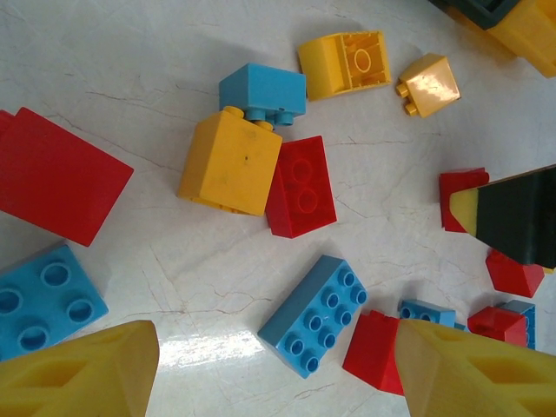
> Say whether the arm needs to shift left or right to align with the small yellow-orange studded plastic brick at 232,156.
Left
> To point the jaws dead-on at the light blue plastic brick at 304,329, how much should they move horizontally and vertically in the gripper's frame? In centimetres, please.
Right: 1.6cm and down: 6.8cm
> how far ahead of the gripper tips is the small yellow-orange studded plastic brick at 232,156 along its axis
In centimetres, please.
7.2cm
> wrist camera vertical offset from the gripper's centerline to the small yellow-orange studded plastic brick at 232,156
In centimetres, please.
Up: 2.9cm
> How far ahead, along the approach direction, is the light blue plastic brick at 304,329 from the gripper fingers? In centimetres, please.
7.0cm
